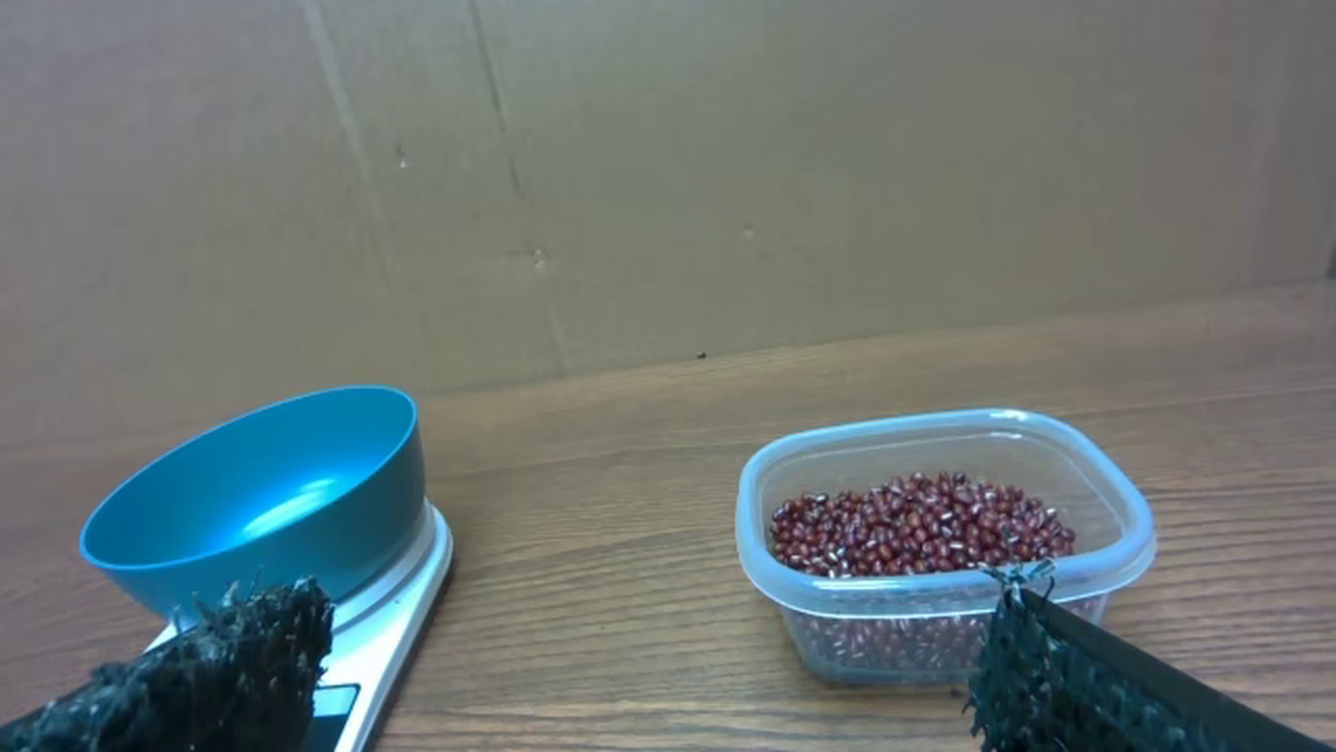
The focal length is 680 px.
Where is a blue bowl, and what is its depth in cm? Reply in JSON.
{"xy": [280, 500], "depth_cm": 43.2}
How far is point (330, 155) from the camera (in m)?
0.593
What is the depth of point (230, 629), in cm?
7.6
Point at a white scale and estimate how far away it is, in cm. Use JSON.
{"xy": [383, 608], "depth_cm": 35.9}
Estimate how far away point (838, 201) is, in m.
0.569
